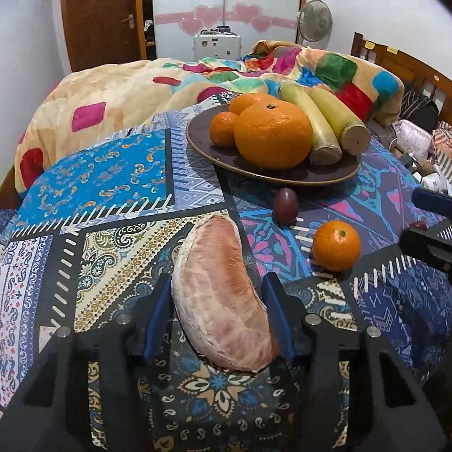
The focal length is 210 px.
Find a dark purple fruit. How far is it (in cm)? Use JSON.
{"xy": [285, 206], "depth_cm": 14.7}
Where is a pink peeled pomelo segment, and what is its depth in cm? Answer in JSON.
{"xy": [218, 292], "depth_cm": 9.8}
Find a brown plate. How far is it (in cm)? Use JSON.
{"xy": [204, 139], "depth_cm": 20.9}
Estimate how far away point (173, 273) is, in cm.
10.8
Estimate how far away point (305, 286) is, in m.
0.122
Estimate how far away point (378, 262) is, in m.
0.127
